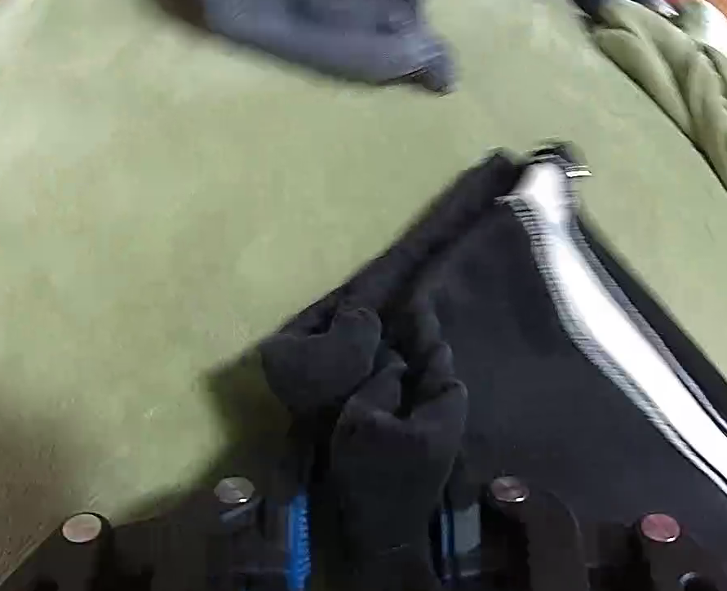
**Question:** The point at (656, 136) is how far from the camera (m)? Answer in JSON.
**Answer:** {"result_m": 0.520}

**Question:** How do the point at (534, 23) and the point at (1, 518) compare, which is closer to the camera? Answer in JSON.
**Answer:** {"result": "point at (1, 518)"}

**Question:** Depth ordering question: the point at (243, 526) in front of the point at (640, 396) relative to the camera? Answer in JSON.
**Answer:** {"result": true}

**Question:** How long would a straight line from the point at (640, 396) to the point at (591, 394) be (m)? Answer in JSON.
**Answer:** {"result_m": 0.036}

**Question:** depth of the point at (682, 357)
In m, please. Answer in JSON.
**Answer:** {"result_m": 0.228}

**Question:** depth from camera for the point at (591, 394)
In m, please. Answer in JSON.
**Answer:** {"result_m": 0.185}

